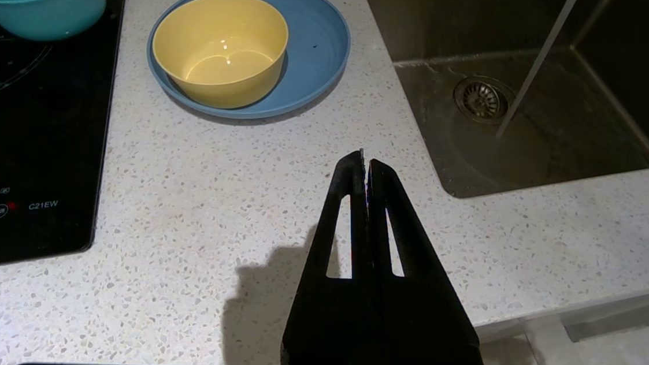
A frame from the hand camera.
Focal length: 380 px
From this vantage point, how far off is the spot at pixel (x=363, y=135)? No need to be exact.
339 millimetres

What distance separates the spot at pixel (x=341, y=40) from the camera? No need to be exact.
375 millimetres

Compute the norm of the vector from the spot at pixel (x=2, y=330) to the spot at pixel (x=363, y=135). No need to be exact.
301 millimetres

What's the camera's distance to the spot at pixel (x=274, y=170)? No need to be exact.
317 millimetres

